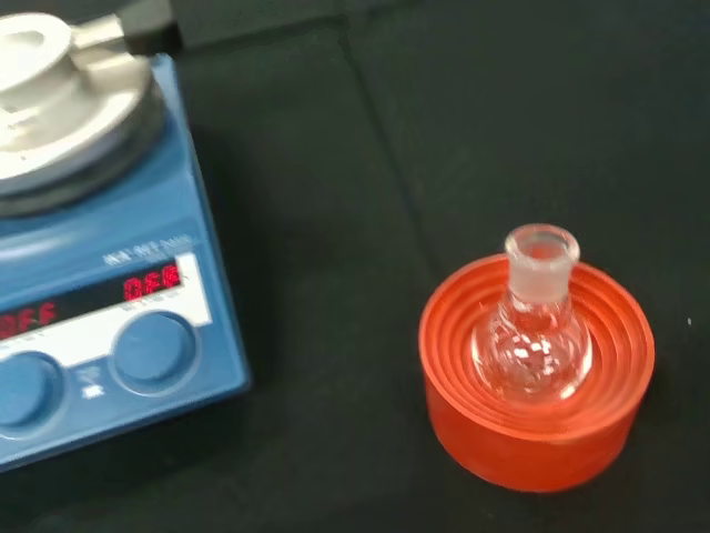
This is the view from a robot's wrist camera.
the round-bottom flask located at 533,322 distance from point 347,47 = 34.1 centimetres
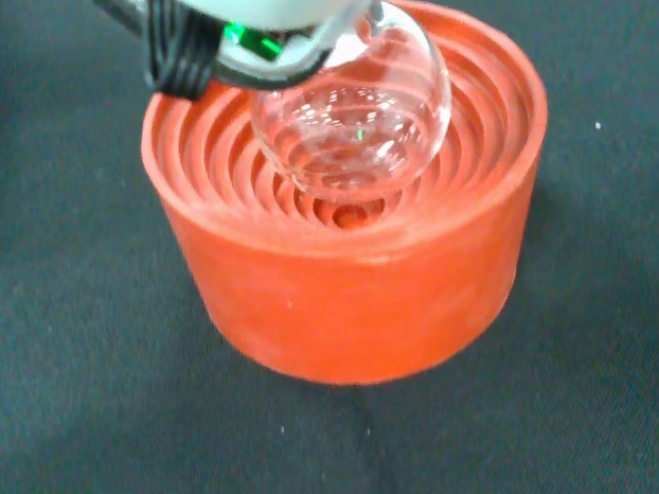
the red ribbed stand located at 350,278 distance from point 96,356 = 8.3 centimetres
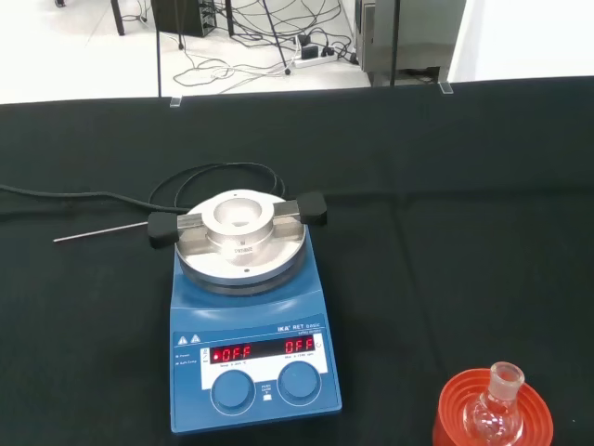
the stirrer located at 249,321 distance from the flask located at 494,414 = 24.0 centimetres
